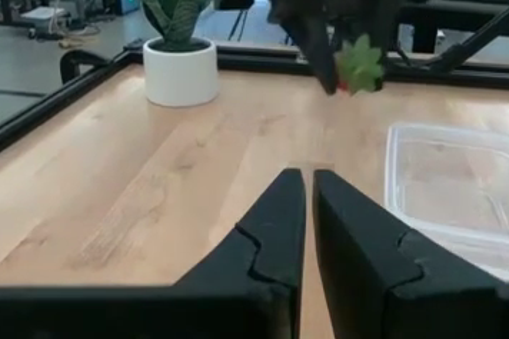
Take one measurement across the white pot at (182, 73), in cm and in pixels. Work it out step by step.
Real span ≈ 9.2 cm
Edge pixels: (145, 72), (216, 72)
Apparent span = 216 - 145 = 71 px
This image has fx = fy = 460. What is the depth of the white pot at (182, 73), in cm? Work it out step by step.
Depth = focal length × real span / apparent span = 460 × 9.2 / 71 = 59.6 cm
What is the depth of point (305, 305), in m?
0.301
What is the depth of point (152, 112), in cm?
58.3
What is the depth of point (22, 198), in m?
0.405
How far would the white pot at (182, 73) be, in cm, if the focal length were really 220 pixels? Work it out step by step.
Depth = focal length × real span / apparent span = 220 × 9.2 / 71 = 28.5 cm
